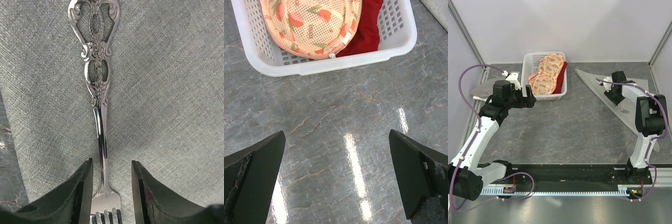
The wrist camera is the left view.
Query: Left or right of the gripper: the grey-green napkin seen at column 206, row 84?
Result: I'm going with right.
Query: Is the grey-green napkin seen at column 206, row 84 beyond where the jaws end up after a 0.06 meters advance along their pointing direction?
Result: No
